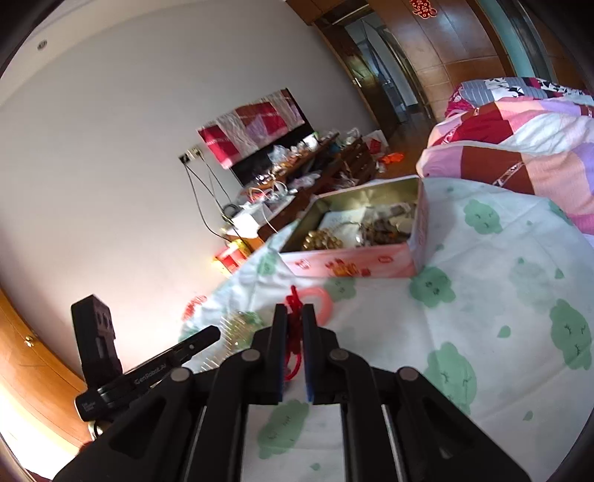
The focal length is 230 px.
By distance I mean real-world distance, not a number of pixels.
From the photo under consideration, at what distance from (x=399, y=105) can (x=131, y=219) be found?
4.171m

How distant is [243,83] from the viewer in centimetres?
154.4

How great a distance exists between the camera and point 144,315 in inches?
51.47

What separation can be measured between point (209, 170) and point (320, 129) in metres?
1.230

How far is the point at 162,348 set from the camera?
1378 millimetres

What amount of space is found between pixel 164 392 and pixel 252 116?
5.839ft

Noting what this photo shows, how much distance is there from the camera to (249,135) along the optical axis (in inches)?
57.81

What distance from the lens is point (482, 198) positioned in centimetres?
21.3

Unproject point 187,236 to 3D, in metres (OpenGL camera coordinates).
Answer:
(-0.704, 0.114, -1.461)

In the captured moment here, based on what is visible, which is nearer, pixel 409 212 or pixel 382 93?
pixel 409 212

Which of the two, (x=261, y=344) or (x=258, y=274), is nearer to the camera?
(x=261, y=344)

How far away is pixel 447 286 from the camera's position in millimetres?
184

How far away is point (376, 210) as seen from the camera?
1.152 ft

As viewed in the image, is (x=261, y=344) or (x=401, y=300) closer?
(x=261, y=344)

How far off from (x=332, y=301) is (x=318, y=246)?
0.342 feet

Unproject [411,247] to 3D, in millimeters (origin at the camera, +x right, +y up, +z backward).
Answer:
(121, 5, -204)

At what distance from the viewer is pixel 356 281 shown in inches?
10.61
